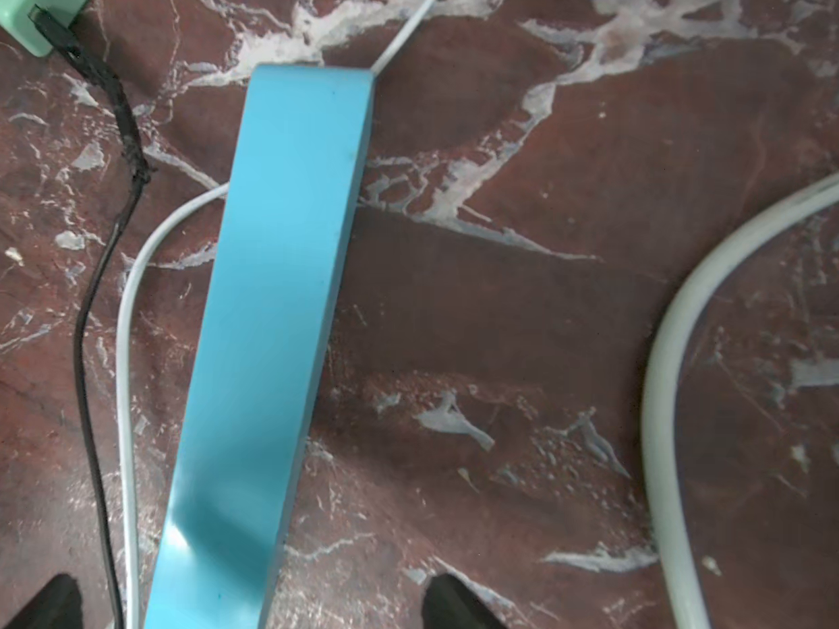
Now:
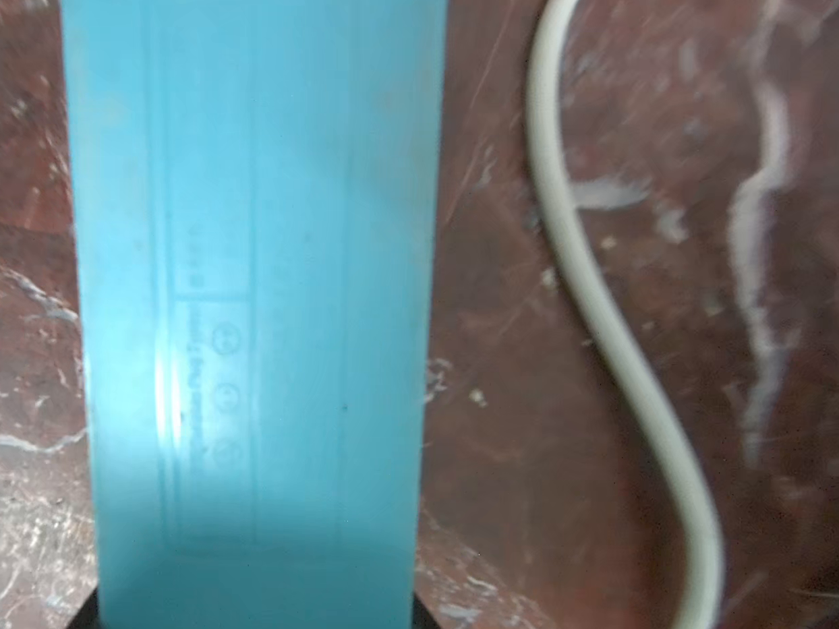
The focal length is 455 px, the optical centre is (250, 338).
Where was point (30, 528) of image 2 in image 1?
[290, 613]
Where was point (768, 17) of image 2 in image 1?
out of view
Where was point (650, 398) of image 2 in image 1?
out of view
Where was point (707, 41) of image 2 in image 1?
out of view
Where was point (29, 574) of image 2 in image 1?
out of view
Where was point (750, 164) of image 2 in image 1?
out of view
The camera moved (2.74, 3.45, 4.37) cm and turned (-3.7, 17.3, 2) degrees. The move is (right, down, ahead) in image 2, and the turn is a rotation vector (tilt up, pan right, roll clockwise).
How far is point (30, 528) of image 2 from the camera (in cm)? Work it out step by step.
In image 1: (290, 613)
Lens distortion: small, but non-square pixels can throw off triangulation
Depth: about 12.5 cm
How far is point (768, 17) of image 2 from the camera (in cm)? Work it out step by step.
In image 1: out of view, so can't triangulate
Depth: about 14.2 cm
